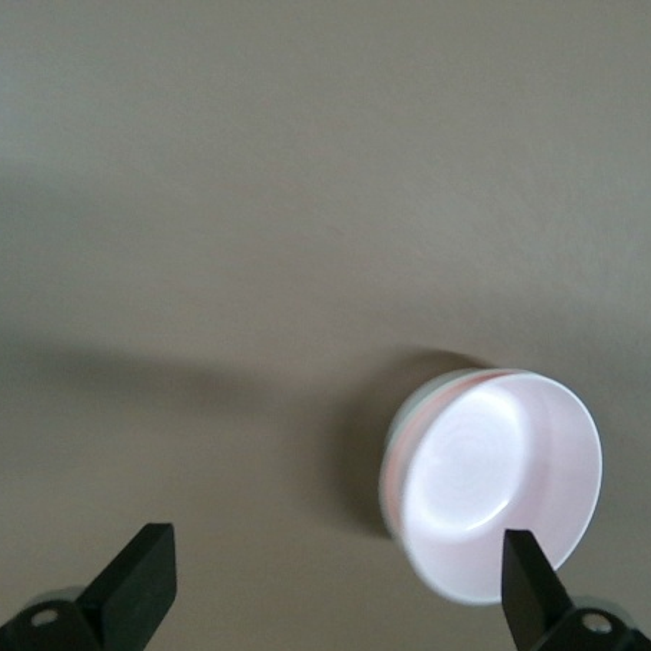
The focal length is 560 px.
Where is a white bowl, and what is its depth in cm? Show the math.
Pixel: (492, 450)
Edges: (380, 486), (600, 486)
Apparent span = 600 - 380 = 220 px
Physical span ≈ 11.7 cm
Depth = focal length · physical span / apparent span = 560 · 11.7 / 220 = 29.8 cm
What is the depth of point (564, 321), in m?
0.320
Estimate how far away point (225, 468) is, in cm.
30.3
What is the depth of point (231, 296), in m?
0.286
